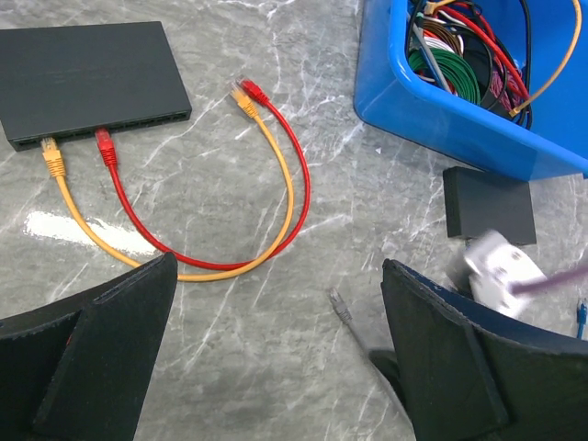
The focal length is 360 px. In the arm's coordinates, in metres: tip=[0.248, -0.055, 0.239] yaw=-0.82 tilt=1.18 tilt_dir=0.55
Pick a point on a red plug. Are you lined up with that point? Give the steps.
Red plug: pixel (105, 141)
Spot straight below the gripper: (188, 292)
Gap right in the image ~ -0.089 m
Gap up in the image ~ 0.133 m
Image right, in the arm's axes = (cos(yaw), sin(yaw)) = (cos(-0.82), sin(-0.82)) = (0.682, -0.731)
Image up, in the arm's axes = (-sin(yaw), cos(yaw)) = (0.731, 0.682)
Move = gap right * image right + gap up * image up = -0.089 * (0.682, -0.731) + 0.133 * (0.731, 0.682) = (0.037, 0.156) m
New position = tip + move = (0.248, -0.055) + (0.037, 0.156) = (0.285, 0.101) m
Distance to move = sqrt(0.037**2 + 0.156**2) = 0.160 m
Lined up (within 0.02 m)? 0.160 >= 0.02, so no
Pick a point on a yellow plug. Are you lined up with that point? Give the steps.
Yellow plug: pixel (51, 153)
Spot straight below the gripper: (188, 292)
Gap right in the image ~ -0.129 m
Gap up in the image ~ 0.114 m
Image right, in the arm's axes = (cos(yaw), sin(yaw)) = (cos(-0.82), sin(-0.82)) = (0.682, -0.731)
Image up, in the arm's axes = (-sin(yaw), cos(yaw)) = (0.731, 0.682)
Move = gap right * image right + gap up * image up = -0.129 * (0.682, -0.731) + 0.114 * (0.731, 0.682) = (-0.005, 0.172) m
New position = tip + move = (0.248, -0.055) + (-0.005, 0.172) = (0.243, 0.117) m
Distance to move = sqrt((-0.005)**2 + 0.172**2) = 0.172 m
Lined up (within 0.02 m)? 0.172 >= 0.02, so no
